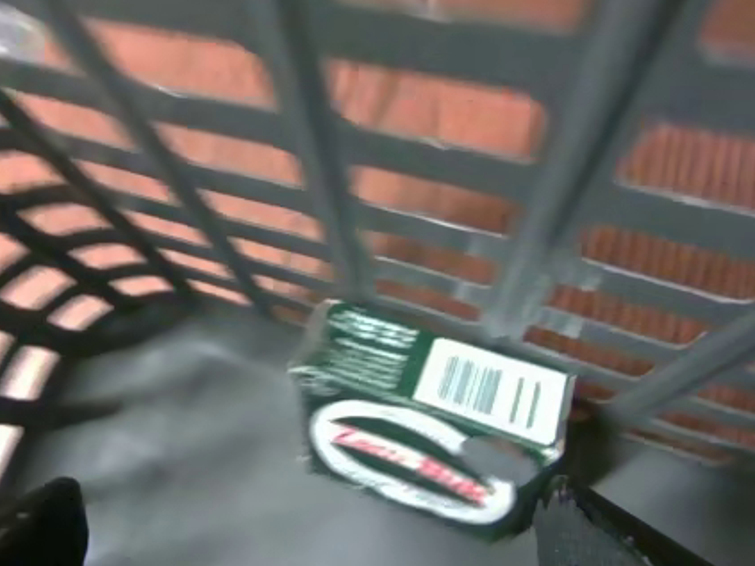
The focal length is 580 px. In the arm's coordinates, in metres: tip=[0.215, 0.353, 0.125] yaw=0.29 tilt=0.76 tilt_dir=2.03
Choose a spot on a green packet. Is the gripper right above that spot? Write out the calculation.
Green packet: pixel (454, 452)
Going straight down, the gripper lands at: (353, 498)
Gap right in the picture ≈ 0.031 m
Gap up in the picture ≈ 0.013 m
Picture right, in the arm's axes = (cos(yaw), sin(yaw)) = (cos(0.29), sin(0.29)) = (0.958, 0.286)
Picture up, in the arm's axes = (-sin(yaw), cos(yaw)) = (-0.286, 0.958)
Move = gap right × picture right + gap up × picture up = 0.031 × (0.958, 0.286) + 0.013 × (-0.286, 0.958) = (0.026, 0.021) m
Target = tip + move = (0.215, 0.353) + (0.026, 0.021) = (0.241, 0.374) m
Distance to move = √(0.026² + 0.021²) = 0.033 m
Lined up (within 0.02 m)? 0.033 ≥ 0.02, so no
